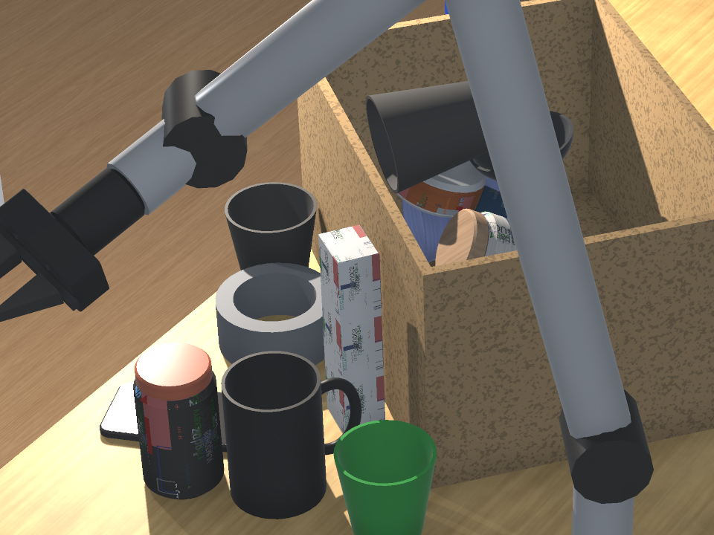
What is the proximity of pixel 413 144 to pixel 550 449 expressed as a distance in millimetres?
293

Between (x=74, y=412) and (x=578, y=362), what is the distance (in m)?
0.602

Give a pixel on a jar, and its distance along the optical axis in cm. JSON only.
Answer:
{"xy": [178, 420], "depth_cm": 185.1}

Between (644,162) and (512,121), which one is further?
(644,162)

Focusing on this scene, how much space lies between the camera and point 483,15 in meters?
1.407

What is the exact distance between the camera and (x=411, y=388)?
1894 millimetres

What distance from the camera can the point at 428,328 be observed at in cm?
181.1

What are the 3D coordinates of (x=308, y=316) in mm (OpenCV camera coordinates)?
(-44, 44, 2034)

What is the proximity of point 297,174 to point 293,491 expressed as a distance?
2077 mm

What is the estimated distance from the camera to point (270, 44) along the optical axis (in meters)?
1.502

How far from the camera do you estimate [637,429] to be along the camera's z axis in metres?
1.617

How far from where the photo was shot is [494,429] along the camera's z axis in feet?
6.202

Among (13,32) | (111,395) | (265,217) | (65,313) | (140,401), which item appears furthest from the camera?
(13,32)

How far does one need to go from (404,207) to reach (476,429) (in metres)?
0.367

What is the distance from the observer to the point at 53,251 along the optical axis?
1529 mm

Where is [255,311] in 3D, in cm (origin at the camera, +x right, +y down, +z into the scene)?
(-9.4, 4.1, 210.9)

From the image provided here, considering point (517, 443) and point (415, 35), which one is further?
point (415, 35)

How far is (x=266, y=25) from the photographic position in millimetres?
4356
